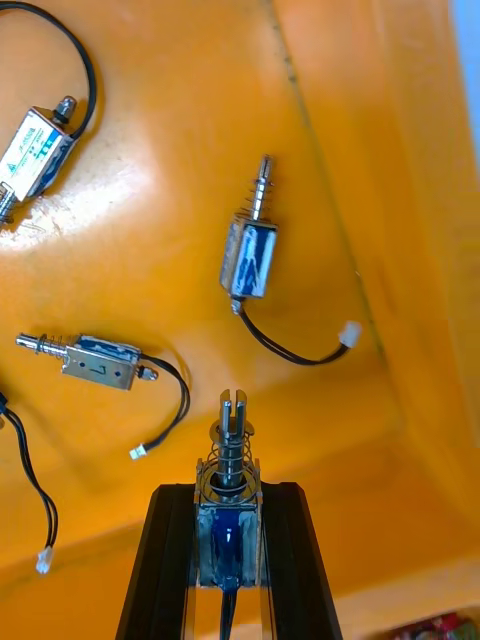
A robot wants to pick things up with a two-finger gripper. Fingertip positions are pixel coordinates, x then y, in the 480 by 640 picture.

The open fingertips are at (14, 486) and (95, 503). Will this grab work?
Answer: Yes

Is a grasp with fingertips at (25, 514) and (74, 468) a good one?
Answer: Yes

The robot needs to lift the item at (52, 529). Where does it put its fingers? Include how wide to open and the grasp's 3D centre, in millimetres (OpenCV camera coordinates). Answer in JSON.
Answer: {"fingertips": [[35, 515], [61, 471]], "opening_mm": 35, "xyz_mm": [-92, 92, 196]}

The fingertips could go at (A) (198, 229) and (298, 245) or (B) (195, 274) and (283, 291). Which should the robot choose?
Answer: B

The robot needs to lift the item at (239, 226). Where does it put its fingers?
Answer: [[216, 205], [277, 294]]

